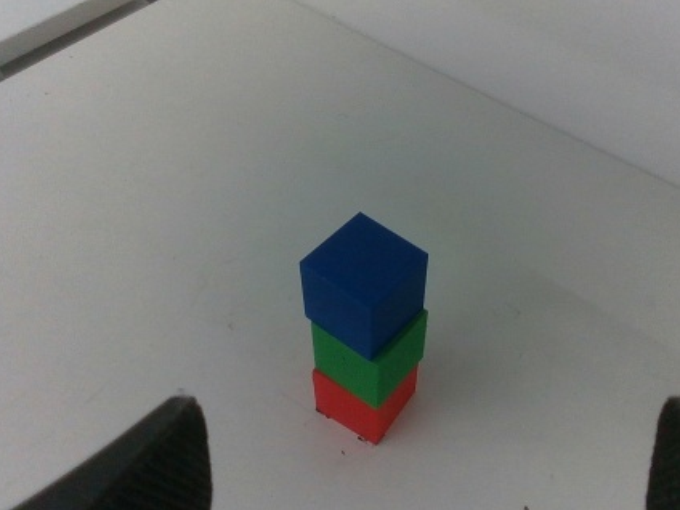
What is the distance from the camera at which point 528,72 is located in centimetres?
67.1

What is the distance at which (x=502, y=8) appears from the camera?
2.121 feet

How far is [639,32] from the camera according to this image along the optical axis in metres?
0.575

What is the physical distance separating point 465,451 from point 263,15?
51.8cm

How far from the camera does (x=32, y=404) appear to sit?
0.497 metres

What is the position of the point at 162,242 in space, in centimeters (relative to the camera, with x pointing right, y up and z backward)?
(-13.8, 0.9, -58.0)

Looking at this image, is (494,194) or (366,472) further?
(494,194)

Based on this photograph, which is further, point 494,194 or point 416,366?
point 494,194

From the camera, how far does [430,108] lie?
68.1 centimetres

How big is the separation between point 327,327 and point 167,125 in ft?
1.105

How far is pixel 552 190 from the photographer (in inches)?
24.15

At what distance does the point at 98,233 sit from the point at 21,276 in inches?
2.48

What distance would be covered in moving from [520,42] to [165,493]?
62.9cm

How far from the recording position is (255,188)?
0.617 metres

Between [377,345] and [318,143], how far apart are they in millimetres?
298

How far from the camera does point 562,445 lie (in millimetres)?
471

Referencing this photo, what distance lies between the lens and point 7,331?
53.4 centimetres

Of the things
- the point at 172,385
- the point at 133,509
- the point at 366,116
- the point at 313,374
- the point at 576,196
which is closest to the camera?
the point at 133,509

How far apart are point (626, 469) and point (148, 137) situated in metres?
0.472

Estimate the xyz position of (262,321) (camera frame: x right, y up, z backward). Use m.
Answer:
(-0.056, -0.048, -0.532)

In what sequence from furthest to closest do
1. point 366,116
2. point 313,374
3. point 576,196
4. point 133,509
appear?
point 366,116 → point 576,196 → point 313,374 → point 133,509

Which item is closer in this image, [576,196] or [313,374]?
[313,374]

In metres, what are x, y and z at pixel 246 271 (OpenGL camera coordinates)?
(-0.071, -0.013, -0.561)
